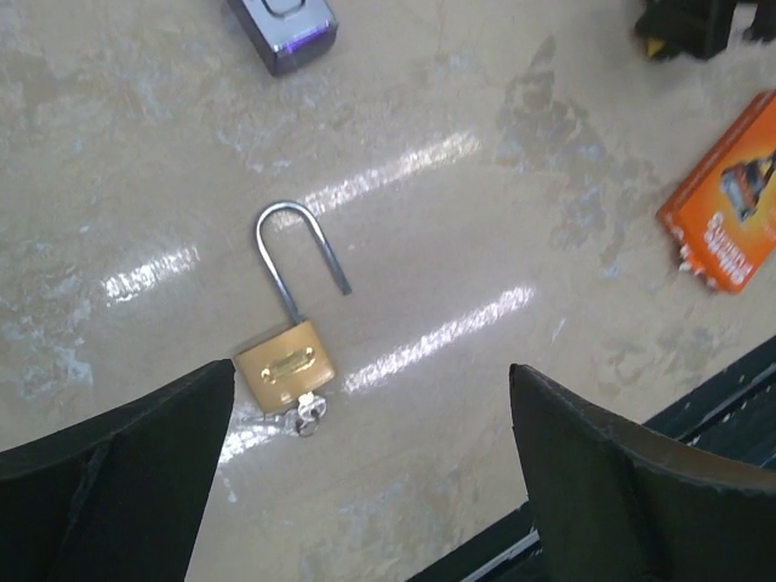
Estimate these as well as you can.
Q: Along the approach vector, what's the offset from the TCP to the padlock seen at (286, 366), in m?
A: 0.095 metres
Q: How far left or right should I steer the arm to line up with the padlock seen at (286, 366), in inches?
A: left: 2.5 inches
